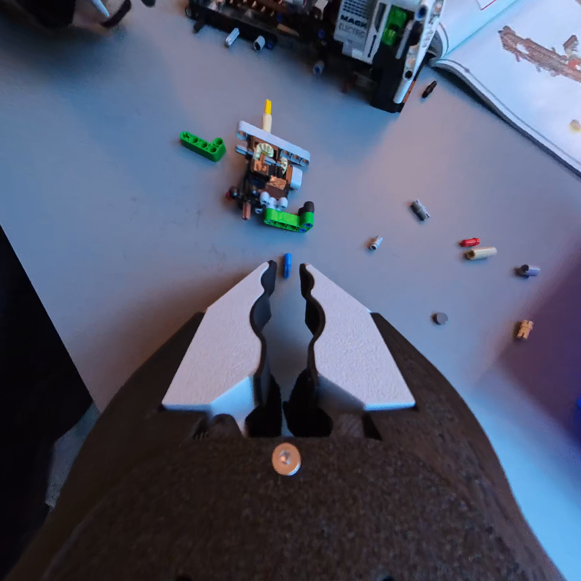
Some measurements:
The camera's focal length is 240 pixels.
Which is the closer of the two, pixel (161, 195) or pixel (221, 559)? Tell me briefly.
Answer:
Pixel (221, 559), I think.
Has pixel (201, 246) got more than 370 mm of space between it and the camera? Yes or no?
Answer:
No.
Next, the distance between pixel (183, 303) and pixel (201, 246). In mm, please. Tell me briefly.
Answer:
Estimated: 40 mm.
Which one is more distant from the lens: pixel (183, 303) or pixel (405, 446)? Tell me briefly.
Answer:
Pixel (183, 303) is the more distant one.
